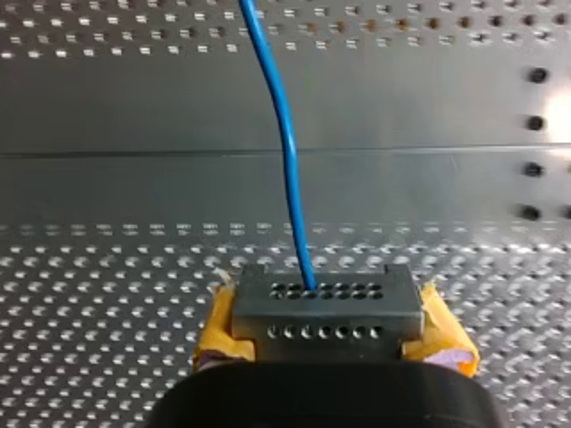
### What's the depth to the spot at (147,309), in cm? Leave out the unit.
41.7

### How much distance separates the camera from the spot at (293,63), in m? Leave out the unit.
0.363

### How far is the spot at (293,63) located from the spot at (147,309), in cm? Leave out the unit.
21.3

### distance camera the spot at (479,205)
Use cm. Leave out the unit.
36.5

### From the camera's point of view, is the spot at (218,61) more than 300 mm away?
yes

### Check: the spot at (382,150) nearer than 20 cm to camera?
no

